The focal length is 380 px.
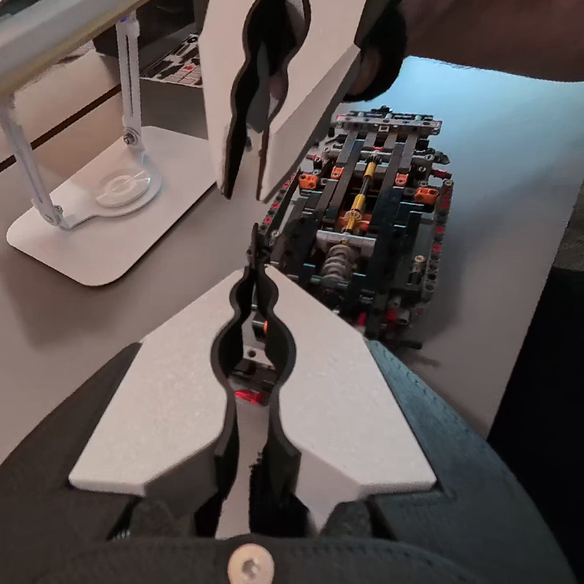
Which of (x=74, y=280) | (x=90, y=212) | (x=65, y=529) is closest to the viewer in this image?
(x=65, y=529)

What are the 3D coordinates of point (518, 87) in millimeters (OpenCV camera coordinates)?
(249, -226, 462)

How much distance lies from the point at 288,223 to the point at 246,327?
0.084 meters

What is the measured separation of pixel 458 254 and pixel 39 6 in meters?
0.336

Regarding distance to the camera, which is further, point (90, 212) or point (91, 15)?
point (90, 212)

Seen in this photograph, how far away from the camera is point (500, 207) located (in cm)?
35.0

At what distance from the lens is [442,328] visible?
280 mm

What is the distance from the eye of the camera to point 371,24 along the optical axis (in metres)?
0.146

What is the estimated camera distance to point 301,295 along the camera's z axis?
11.4cm

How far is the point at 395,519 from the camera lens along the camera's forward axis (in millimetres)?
59

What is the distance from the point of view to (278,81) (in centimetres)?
19.6

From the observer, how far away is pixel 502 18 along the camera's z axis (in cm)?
25.7

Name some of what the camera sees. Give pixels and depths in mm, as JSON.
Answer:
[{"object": "white stand", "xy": [96, 239], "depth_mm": 356}, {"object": "partly built black Lego chassis", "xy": [364, 229], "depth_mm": 278}]

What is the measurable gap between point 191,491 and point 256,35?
0.170 metres

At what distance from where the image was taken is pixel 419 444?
0.234 feet

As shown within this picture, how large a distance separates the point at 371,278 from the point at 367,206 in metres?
0.082

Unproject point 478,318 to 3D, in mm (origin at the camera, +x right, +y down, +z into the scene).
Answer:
(131, 20, 284)
